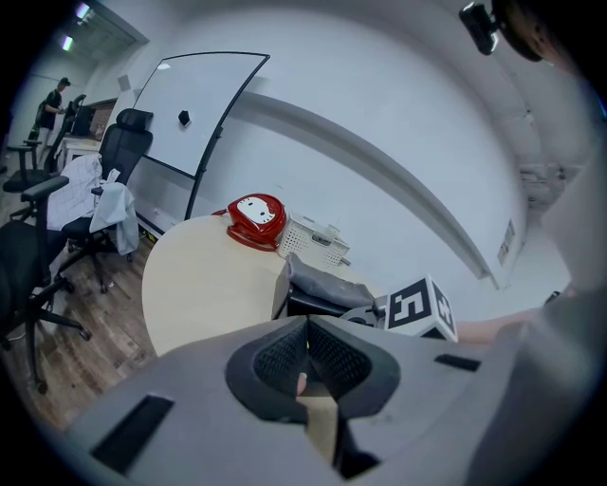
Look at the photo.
Operator: Please report the distance between the lens and the surface at x=386, y=296.
Robot: 6.8 inches.
Operator: Estimate the camera's range to the surface at x=227, y=159.
Robot: 34.2 inches.
Operator: Find the distance between the surface at x=229, y=182 and the camera.
Robot: 35.9 inches.
